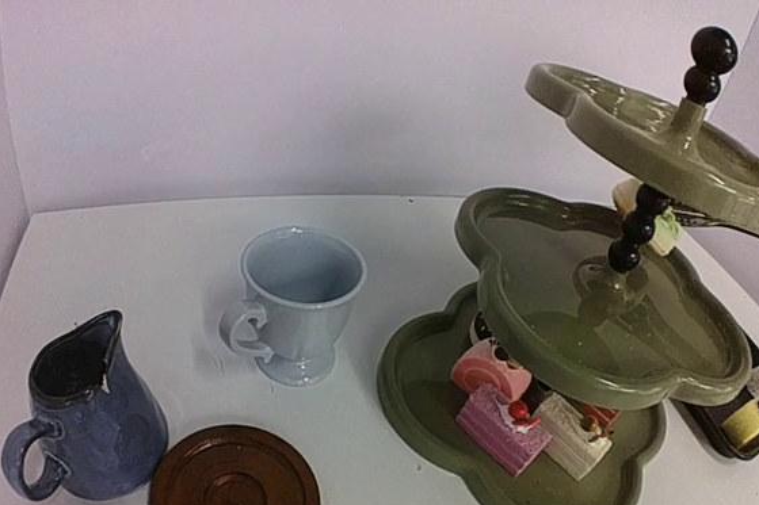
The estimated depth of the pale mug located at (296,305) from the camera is 0.28 m.
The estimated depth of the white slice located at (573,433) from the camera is 0.33 m.
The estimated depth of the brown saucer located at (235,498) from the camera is 0.27 m.
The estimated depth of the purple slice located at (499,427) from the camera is 0.32 m.
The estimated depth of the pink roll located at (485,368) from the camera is 0.36 m.
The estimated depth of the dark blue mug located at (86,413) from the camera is 0.21 m.
